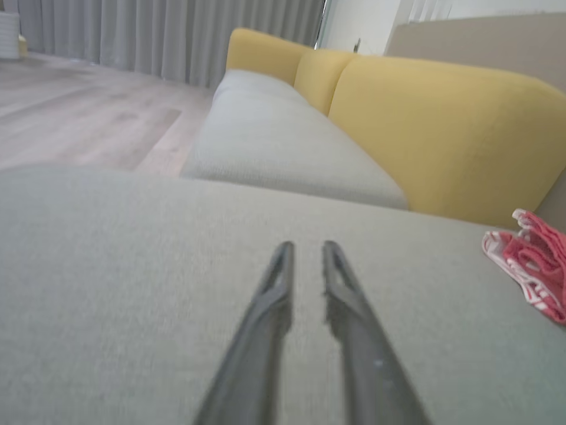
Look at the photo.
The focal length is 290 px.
Give me the depth of the spot at pixel x=504, y=77.
(1) 3.35m (2) 1.07m (3) 1.90m (4) 0.61m
Answer: 4
Give me the depth of the spot at pixel x=565, y=39.
(1) 0.70m (2) 0.37m
Answer: 1
Give me the depth of the spot at pixel x=558, y=146.
(1) 1.14m (2) 0.61m
Answer: 2
Give me the depth of the spot at pixel x=431, y=341.
(1) 0.15m (2) 0.06m (3) 0.24m (4) 0.09m
Answer: 3
